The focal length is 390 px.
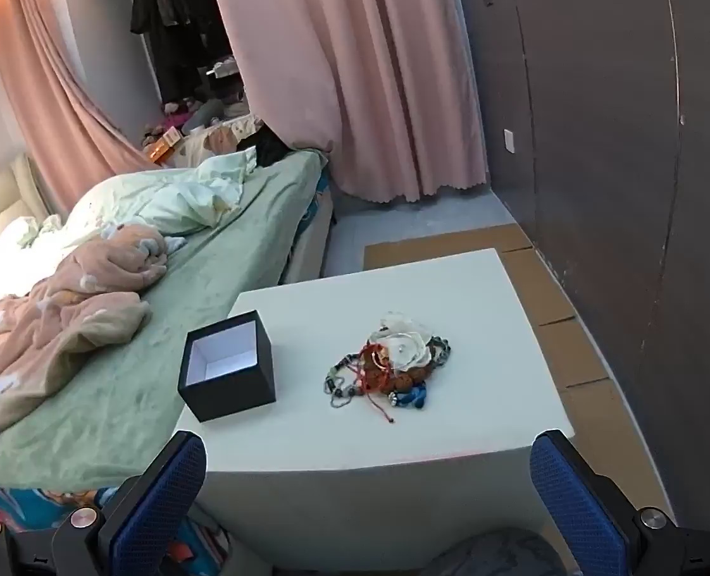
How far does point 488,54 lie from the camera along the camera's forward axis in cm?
136.4

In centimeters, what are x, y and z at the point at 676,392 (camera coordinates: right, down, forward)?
(61.5, 18.4, 53.5)

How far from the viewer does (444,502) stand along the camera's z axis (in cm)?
35.6

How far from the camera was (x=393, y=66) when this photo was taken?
5.186 feet

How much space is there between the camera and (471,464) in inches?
12.49

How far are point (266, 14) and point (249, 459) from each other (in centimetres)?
179.6

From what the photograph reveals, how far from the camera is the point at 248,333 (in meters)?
0.520

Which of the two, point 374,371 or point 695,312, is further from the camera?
point 695,312

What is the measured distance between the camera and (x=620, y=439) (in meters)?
0.674

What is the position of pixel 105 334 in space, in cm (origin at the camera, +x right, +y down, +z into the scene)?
(-45.1, 7.3, 59.9)

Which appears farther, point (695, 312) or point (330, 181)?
point (330, 181)

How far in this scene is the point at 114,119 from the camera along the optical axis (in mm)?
1947

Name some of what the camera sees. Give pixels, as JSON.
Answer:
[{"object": "box", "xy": [228, 365]}]

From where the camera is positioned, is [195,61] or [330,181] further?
[195,61]

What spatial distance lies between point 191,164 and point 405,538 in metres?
2.111

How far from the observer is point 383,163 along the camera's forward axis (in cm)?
187.1

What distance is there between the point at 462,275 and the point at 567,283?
763 millimetres

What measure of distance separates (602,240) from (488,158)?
1199 millimetres
